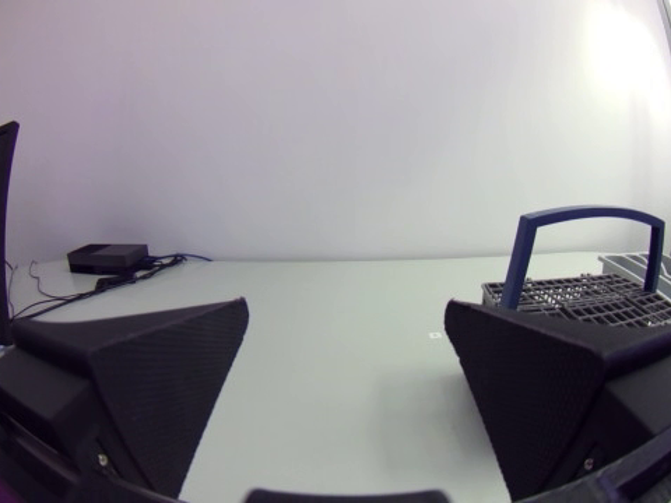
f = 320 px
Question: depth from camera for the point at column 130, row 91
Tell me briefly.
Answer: Maybe 689 mm.

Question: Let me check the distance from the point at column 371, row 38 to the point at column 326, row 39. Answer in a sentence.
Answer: That's roughly 113 mm.

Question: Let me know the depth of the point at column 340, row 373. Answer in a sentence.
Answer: The depth is 371 mm.

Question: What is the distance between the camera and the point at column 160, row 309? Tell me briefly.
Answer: 524 mm, roughly.

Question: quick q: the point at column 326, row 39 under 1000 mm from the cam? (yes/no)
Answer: Yes.

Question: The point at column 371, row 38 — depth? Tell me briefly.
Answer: About 657 mm from the camera.

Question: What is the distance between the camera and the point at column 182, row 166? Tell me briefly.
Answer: Around 756 mm.

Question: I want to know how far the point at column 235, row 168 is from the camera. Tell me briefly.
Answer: Estimated at 758 mm.

